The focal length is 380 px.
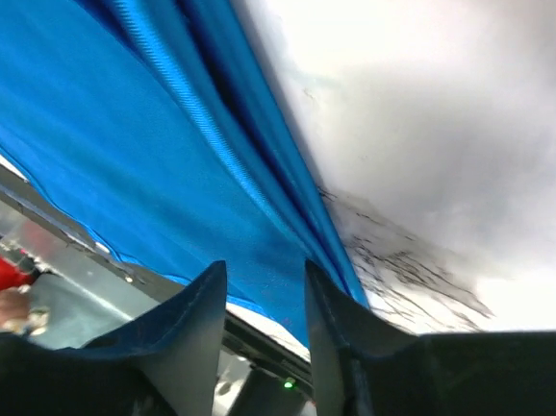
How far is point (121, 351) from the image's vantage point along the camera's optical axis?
0.064 metres

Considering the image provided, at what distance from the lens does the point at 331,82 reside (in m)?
0.084

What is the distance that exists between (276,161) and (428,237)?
0.161 ft

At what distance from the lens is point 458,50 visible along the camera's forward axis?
0.215 feet

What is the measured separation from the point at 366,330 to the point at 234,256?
11.0 cm

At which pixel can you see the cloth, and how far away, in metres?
[163, 150], 0.140 metres

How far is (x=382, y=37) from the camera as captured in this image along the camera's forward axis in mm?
71

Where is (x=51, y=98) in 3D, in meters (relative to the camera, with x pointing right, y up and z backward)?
(-0.091, 0.044, -0.151)

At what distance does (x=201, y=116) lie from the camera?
0.098 meters

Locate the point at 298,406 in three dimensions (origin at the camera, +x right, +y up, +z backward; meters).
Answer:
(0.019, -0.182, -0.338)

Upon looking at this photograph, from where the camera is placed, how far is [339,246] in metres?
0.132

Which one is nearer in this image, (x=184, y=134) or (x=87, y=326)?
(x=184, y=134)

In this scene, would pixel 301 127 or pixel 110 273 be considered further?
pixel 110 273

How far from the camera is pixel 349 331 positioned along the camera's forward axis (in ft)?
0.256

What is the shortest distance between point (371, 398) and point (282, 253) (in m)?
0.104

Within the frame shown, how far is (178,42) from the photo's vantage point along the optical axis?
0.087m

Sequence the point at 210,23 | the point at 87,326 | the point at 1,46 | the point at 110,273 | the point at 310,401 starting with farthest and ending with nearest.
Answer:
1. the point at 87,326
2. the point at 110,273
3. the point at 310,401
4. the point at 1,46
5. the point at 210,23

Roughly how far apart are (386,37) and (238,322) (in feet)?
0.964
